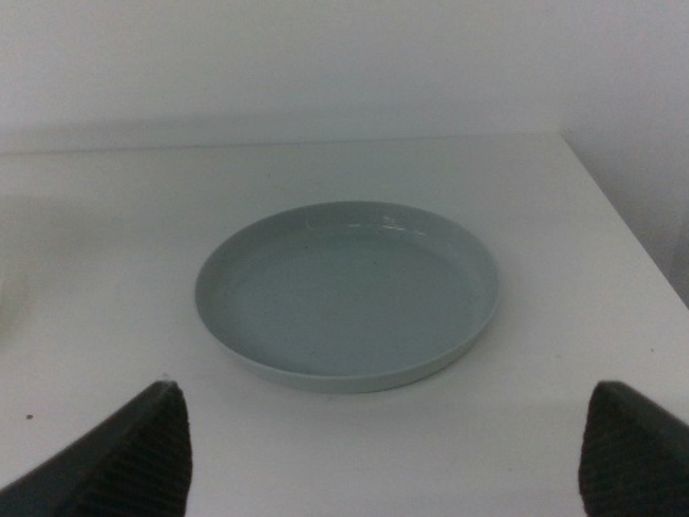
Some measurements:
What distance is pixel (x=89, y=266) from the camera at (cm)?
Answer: ~45.0 cm
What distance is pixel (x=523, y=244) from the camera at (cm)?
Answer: ~45.6 cm
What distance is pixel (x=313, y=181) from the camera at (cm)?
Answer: ~55.4 cm
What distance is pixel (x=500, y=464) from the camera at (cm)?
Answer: ~30.0 cm
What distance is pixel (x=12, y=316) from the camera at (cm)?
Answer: ~40.4 cm
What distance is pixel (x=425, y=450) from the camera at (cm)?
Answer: ~30.8 cm
